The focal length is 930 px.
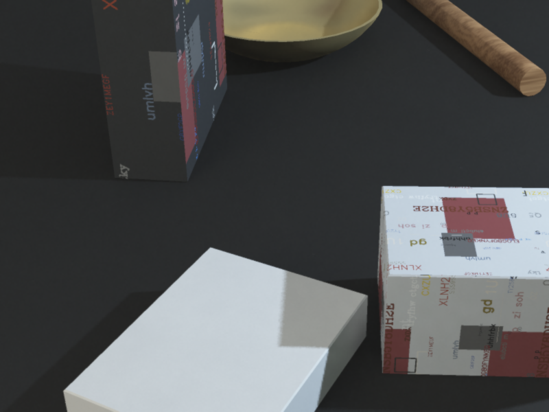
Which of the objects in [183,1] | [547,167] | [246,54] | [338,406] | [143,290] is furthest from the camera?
[246,54]

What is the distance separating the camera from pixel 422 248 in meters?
0.483

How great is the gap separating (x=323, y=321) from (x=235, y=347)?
5.0 centimetres

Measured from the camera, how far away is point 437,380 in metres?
0.495

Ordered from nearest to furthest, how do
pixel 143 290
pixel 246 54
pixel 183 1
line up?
pixel 143 290 → pixel 183 1 → pixel 246 54

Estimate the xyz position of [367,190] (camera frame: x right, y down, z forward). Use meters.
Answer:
(0.066, -0.011, 0.659)

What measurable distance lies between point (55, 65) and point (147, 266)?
339mm

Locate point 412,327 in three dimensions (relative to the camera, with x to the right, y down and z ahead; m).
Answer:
(0.072, 0.063, 0.481)

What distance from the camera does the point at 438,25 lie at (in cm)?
90.0

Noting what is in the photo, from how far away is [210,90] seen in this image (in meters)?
0.733

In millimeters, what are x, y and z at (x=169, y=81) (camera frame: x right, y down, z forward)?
(-72, -85, 631)

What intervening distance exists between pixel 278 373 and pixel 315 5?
21.64 inches

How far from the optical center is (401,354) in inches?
19.35

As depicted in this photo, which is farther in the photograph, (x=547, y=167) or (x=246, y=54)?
(x=246, y=54)

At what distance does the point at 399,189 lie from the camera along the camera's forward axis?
532mm

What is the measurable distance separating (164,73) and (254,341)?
0.749 feet

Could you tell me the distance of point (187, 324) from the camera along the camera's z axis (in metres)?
0.491

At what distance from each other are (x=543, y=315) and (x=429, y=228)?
0.243 ft

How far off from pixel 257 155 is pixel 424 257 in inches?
10.00

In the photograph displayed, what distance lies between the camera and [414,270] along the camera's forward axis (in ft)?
1.530

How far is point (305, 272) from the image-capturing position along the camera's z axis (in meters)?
0.579

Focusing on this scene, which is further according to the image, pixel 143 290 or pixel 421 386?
pixel 143 290

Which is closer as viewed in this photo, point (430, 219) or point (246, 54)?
point (430, 219)
